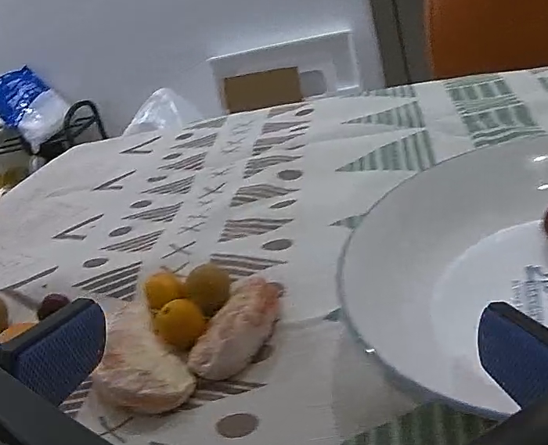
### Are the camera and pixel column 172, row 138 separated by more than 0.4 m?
yes

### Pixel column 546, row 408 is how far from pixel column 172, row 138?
0.555 m

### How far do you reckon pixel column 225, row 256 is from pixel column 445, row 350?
0.160 m

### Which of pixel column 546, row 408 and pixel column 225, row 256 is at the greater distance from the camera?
pixel column 225, row 256

